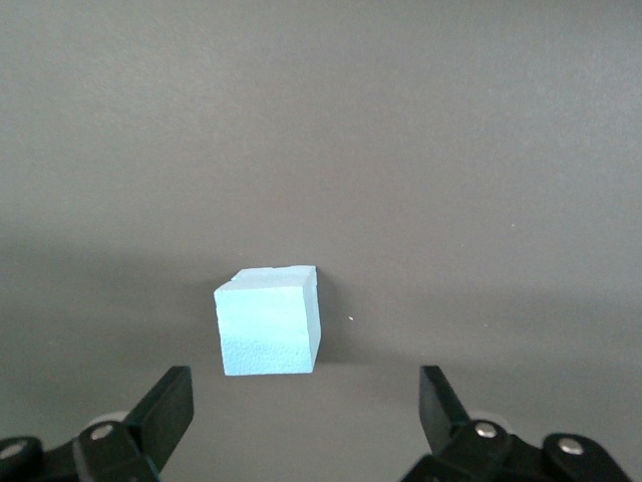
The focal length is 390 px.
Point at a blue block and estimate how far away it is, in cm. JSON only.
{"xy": [268, 305], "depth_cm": 24.6}
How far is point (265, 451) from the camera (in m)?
0.330
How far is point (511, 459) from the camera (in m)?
0.098
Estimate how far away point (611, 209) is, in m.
0.284
